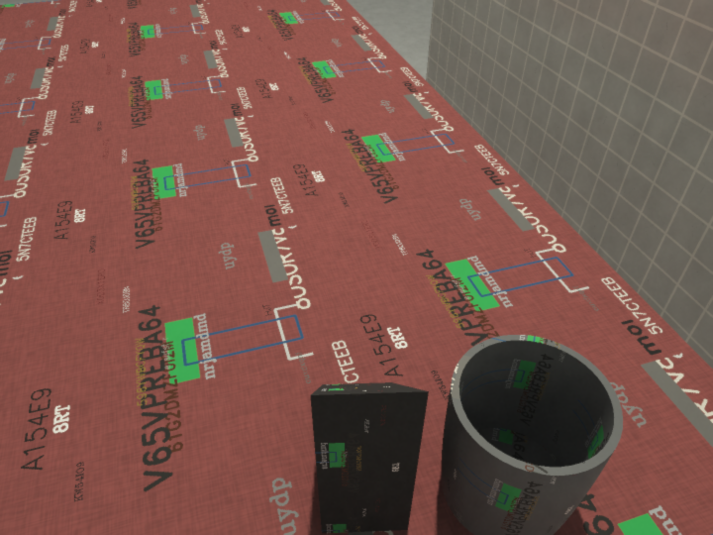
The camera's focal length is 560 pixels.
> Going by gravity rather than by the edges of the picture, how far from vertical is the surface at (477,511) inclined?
4 degrees.
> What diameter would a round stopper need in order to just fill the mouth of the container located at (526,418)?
2.9 inches.
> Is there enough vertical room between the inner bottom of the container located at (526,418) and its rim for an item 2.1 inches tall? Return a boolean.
True
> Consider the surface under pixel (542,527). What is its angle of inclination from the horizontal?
86 degrees.
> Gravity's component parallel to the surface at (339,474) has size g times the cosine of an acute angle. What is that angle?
0 degrees.
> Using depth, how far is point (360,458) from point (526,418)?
5.1 inches.
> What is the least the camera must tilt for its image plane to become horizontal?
49 degrees.
